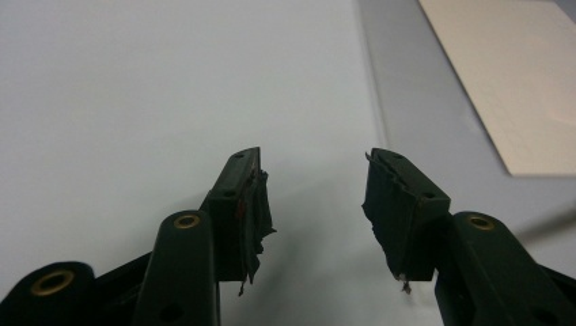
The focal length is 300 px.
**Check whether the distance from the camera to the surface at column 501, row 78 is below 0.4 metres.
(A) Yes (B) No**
A

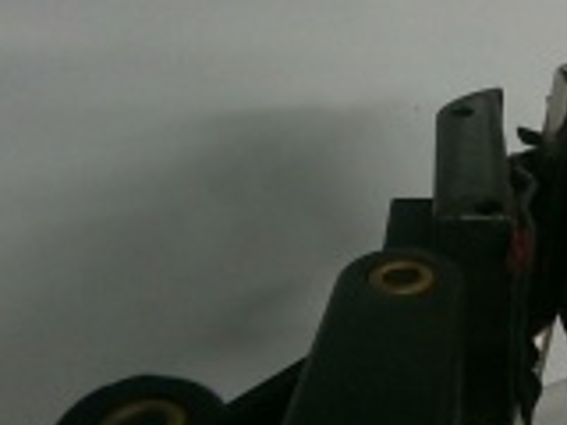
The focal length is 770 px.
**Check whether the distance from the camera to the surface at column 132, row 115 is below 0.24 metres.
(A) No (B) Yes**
B

